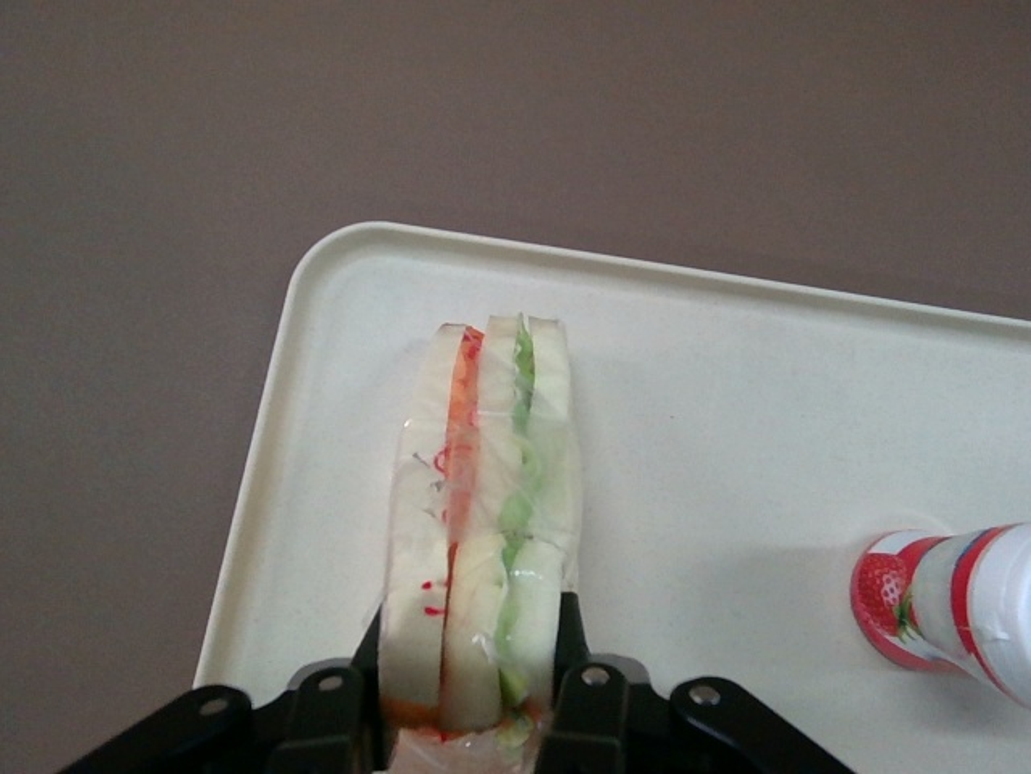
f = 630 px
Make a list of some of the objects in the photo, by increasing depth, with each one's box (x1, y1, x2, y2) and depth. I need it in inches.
1. strawberry yogurt bottle: [851, 522, 1031, 708], 7.7 in
2. white tray: [197, 224, 1031, 772], 9.7 in

